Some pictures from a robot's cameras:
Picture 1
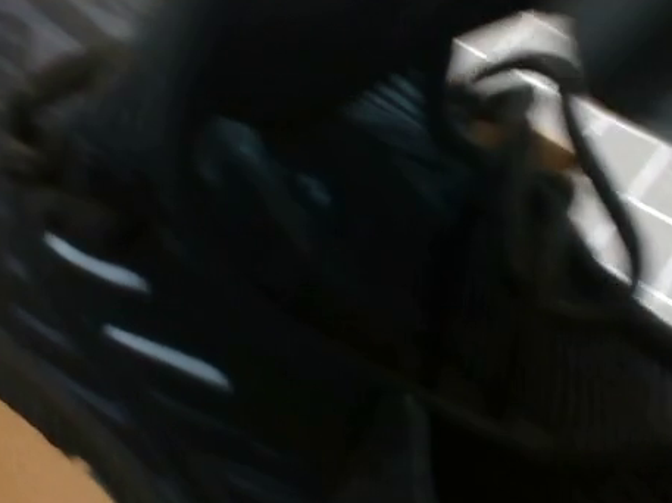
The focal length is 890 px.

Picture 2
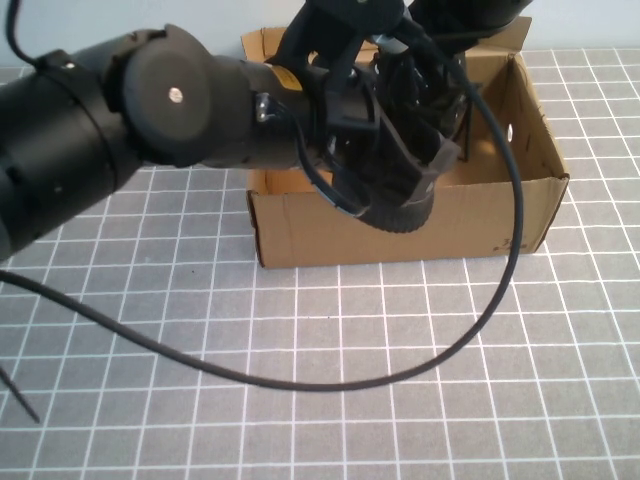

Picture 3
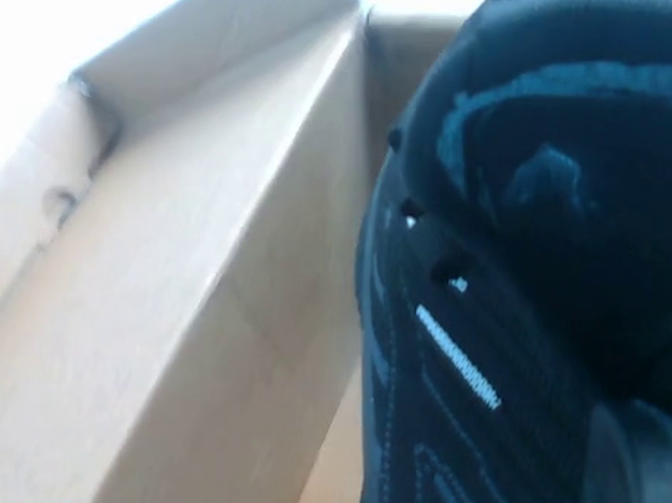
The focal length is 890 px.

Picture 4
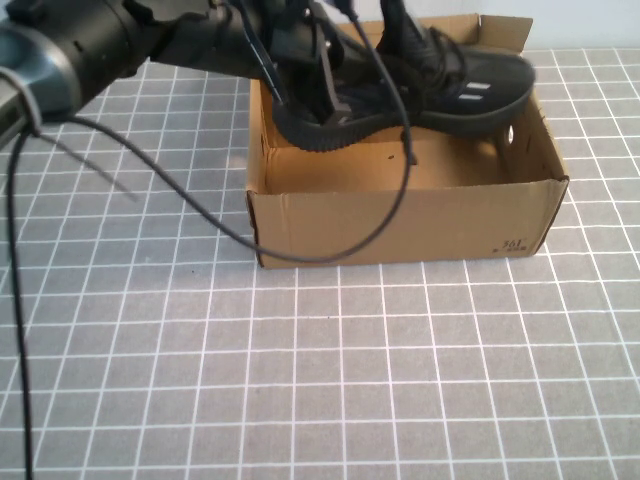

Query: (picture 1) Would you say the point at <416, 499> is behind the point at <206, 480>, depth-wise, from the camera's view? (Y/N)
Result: N.
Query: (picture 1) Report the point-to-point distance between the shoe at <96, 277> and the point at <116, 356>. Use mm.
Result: roughly 14 millimetres
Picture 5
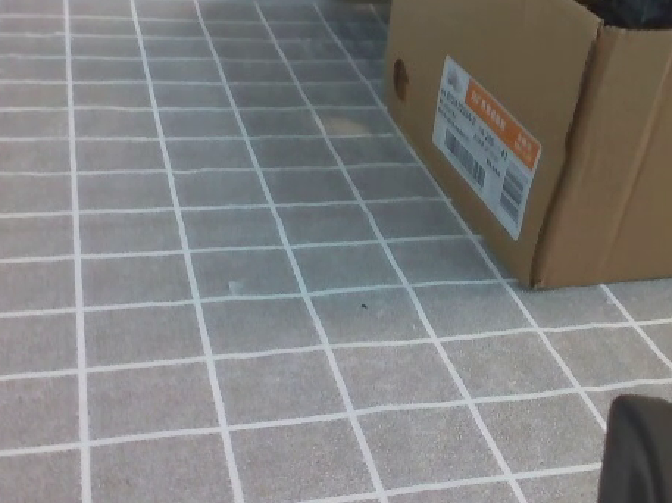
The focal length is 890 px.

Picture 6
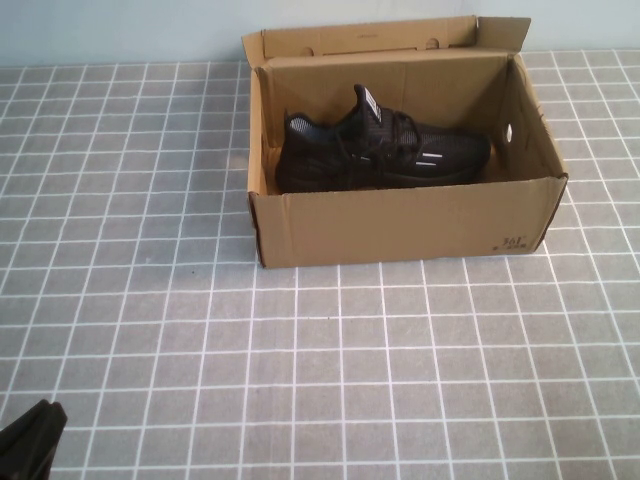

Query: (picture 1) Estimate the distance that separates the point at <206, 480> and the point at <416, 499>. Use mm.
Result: Approximately 67 millimetres.
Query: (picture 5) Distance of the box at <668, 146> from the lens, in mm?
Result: 387 millimetres or so.
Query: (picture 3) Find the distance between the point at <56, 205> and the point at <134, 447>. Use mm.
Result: Around 236 millimetres, point to point.
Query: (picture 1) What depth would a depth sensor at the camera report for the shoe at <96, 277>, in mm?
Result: That's 150 millimetres.
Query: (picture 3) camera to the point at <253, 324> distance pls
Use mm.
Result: The point at <253, 324> sits about 320 millimetres away.
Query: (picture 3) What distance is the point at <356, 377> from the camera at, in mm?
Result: 401 millimetres or so.
